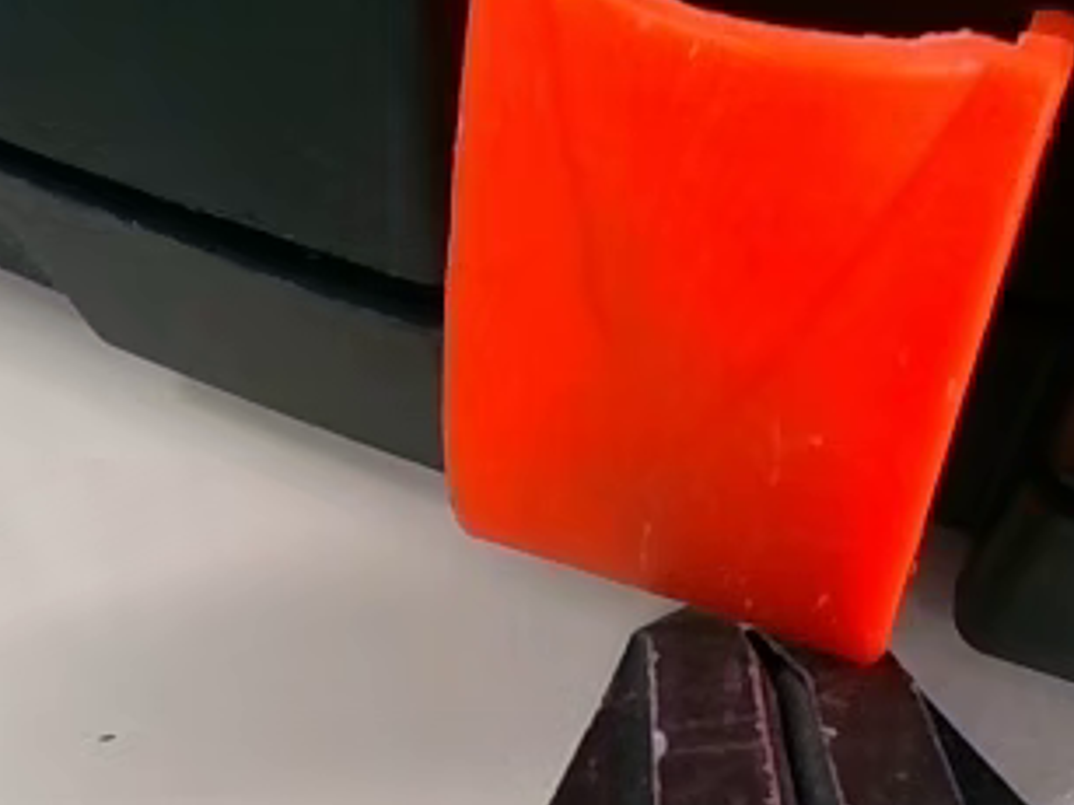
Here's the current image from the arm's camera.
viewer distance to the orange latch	0.07 m
